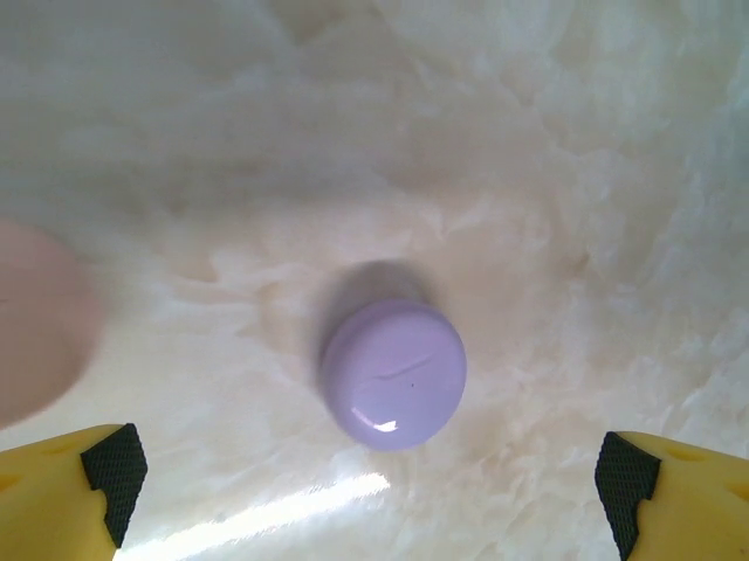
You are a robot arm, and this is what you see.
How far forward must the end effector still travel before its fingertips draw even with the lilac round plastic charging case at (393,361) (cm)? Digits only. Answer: 4.7
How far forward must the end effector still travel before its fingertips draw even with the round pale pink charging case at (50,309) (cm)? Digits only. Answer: 3.3
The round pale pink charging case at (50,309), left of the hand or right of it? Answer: left
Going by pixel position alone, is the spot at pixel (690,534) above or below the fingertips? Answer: below
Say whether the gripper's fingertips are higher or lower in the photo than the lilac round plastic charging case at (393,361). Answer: lower
